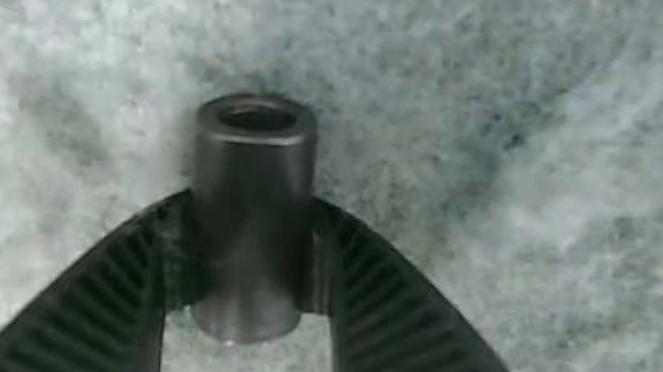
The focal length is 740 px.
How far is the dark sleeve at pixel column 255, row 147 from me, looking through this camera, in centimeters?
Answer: Around 10 centimeters.
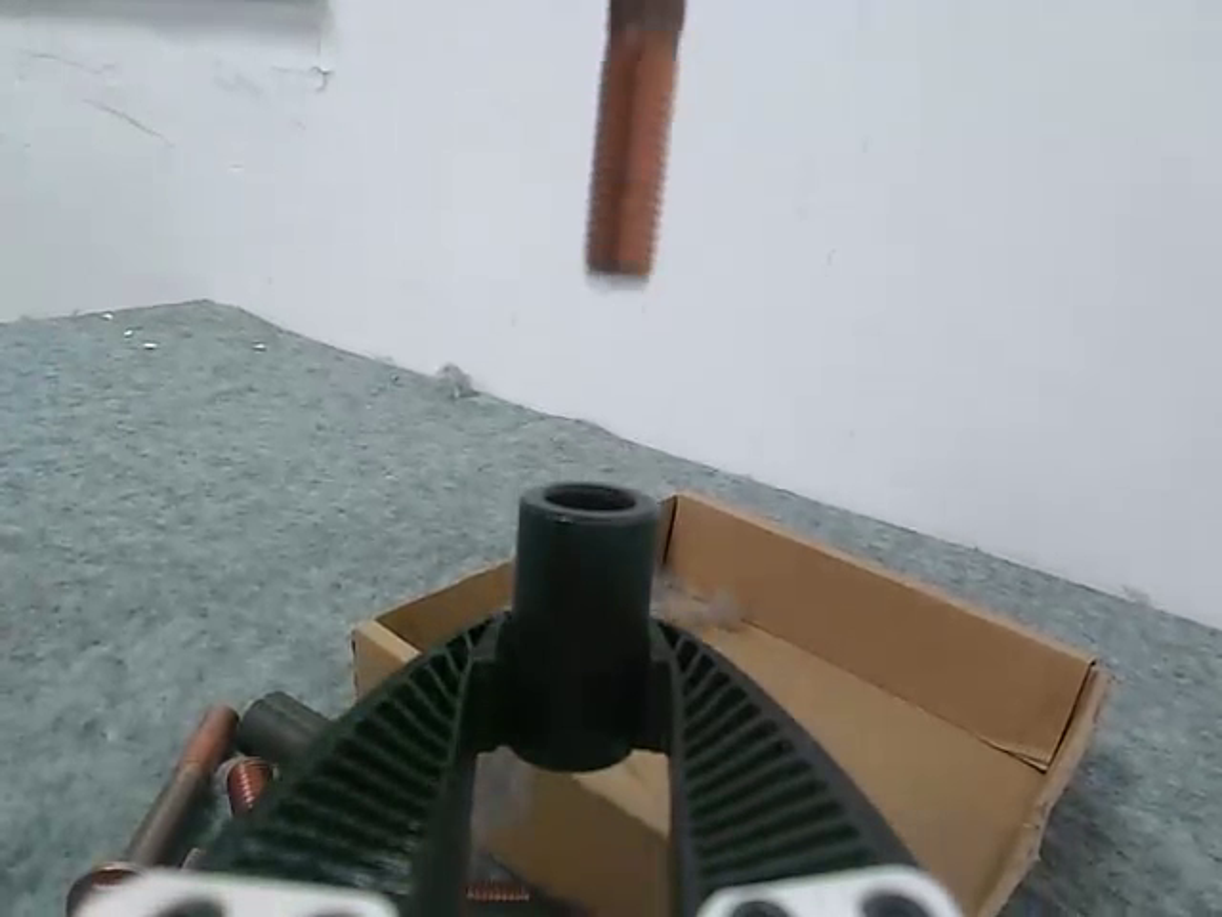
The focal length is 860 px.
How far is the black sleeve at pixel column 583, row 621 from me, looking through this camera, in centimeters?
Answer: Around 11 centimeters.
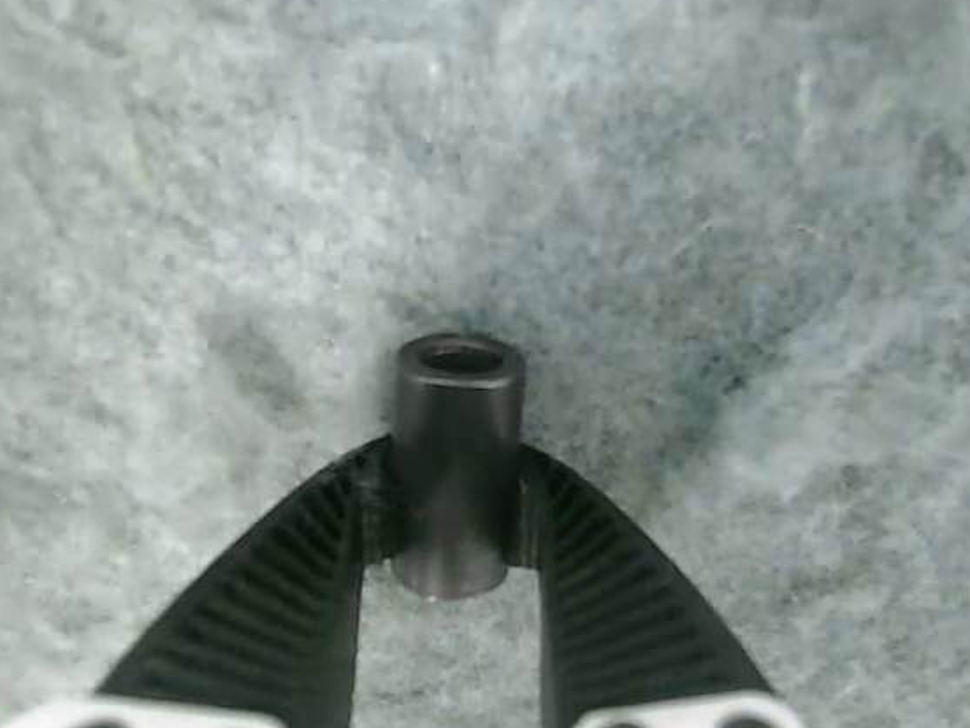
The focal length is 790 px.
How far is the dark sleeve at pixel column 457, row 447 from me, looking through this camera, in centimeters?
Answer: Around 10 centimeters.
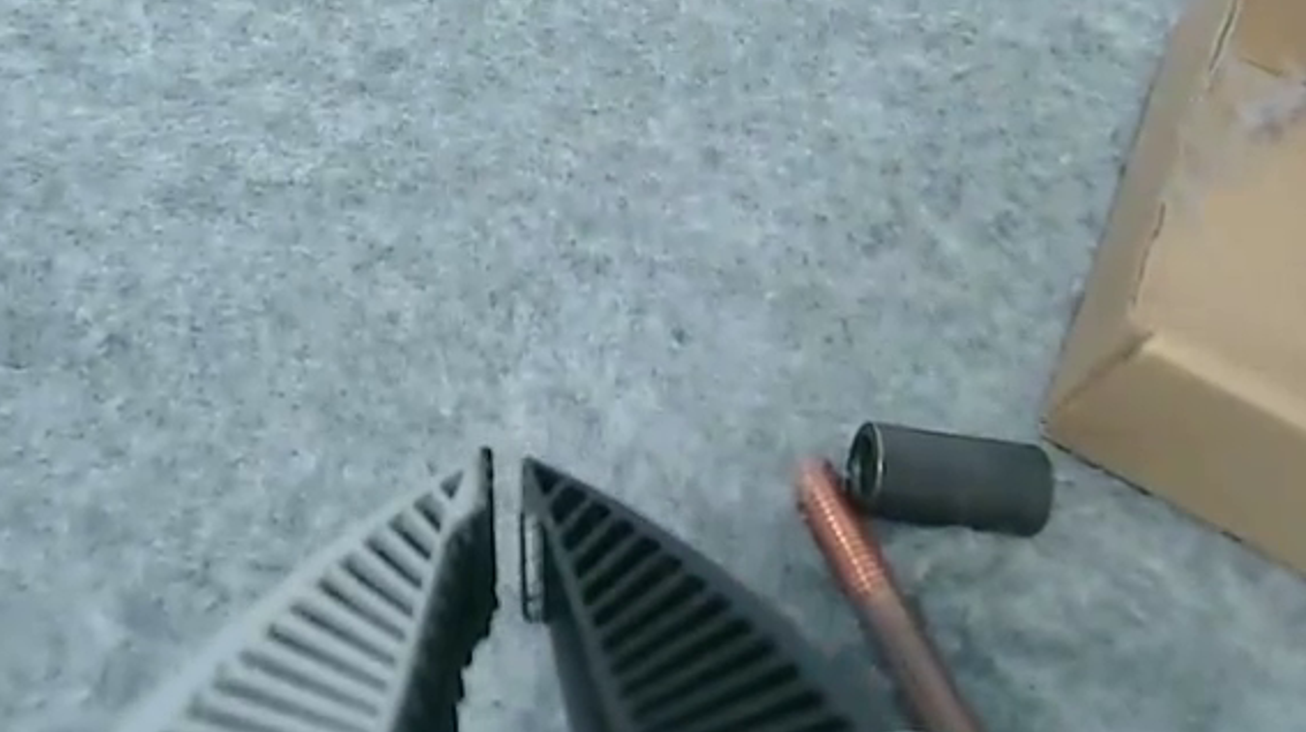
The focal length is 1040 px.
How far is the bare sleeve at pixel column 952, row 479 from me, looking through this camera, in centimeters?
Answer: Around 19 centimeters.
